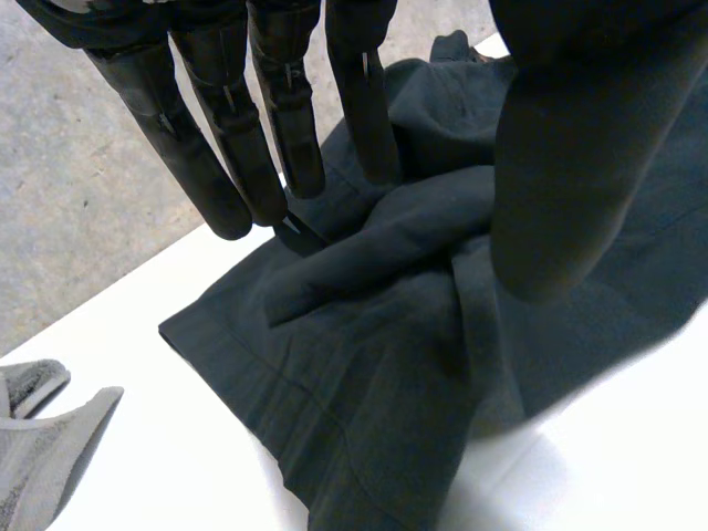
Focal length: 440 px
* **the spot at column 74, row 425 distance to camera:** 10.7 inches
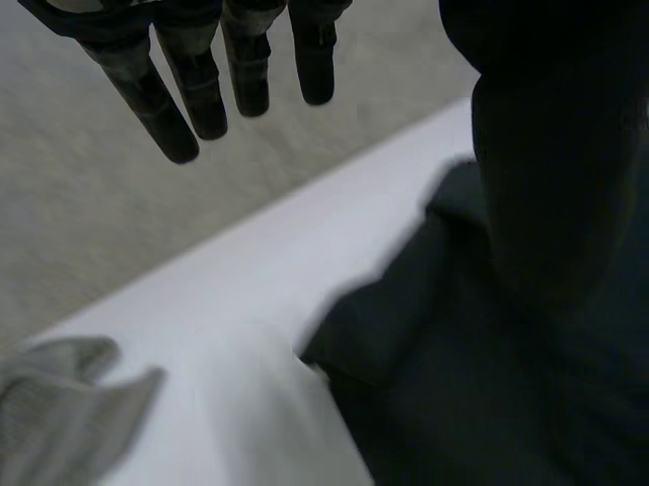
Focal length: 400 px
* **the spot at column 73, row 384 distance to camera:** 14.2 inches
